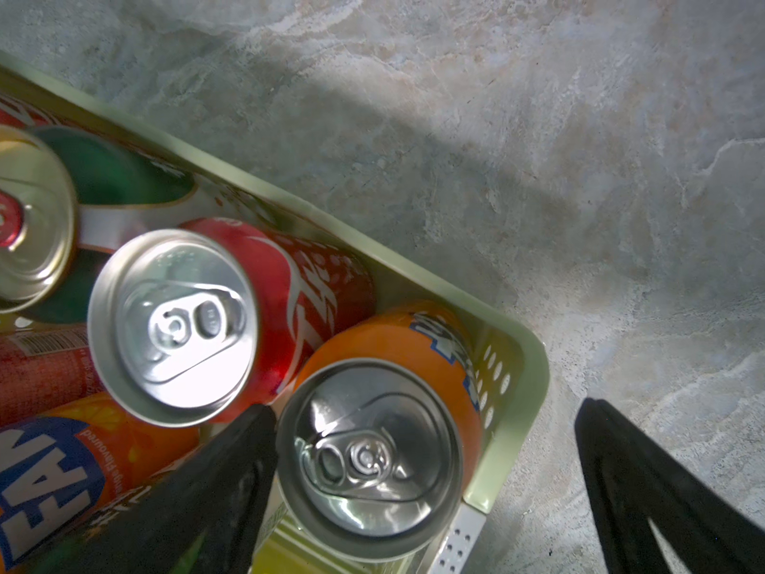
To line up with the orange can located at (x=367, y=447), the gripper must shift left.
